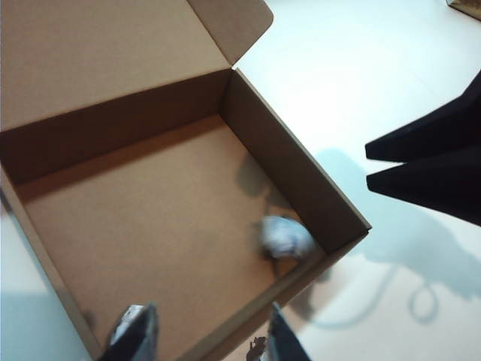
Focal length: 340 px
1. The gripper tips — how far from the blurred paper ball seen at (284, 239)?
0.181 metres
